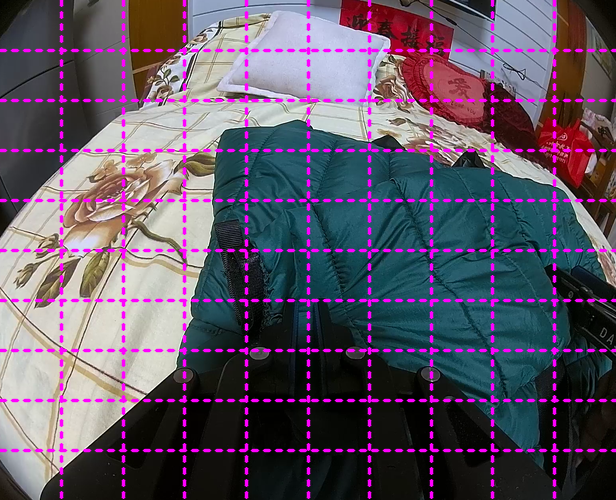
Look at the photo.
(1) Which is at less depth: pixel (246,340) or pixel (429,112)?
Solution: Pixel (246,340)
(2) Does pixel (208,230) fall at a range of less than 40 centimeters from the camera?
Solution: Yes
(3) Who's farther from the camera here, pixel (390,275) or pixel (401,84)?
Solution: Pixel (401,84)
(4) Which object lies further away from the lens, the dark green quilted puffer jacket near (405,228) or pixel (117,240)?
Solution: Pixel (117,240)
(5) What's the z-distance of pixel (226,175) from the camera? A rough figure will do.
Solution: Approximately 16 centimeters
